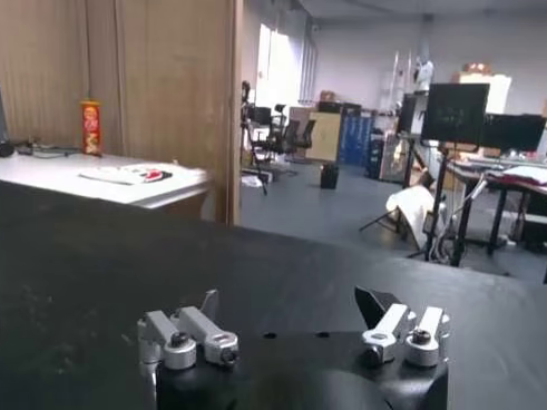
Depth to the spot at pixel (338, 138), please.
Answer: About 741.1 cm.
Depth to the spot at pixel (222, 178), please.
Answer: About 137.1 cm.
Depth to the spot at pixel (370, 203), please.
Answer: About 459.1 cm.
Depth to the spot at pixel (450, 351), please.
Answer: About 37.3 cm.
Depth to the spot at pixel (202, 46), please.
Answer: About 150.9 cm.
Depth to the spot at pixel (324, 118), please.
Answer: About 735.4 cm.
